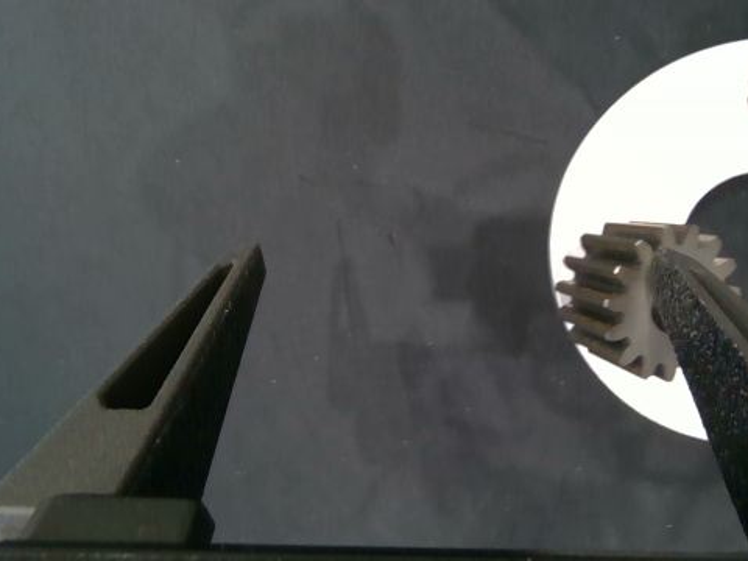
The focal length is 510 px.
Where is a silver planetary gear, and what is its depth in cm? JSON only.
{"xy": [608, 310], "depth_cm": 12.6}
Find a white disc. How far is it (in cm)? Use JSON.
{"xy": [673, 141], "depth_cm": 17.1}
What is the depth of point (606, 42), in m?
0.180
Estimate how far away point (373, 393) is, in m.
0.199
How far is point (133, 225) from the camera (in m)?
0.206
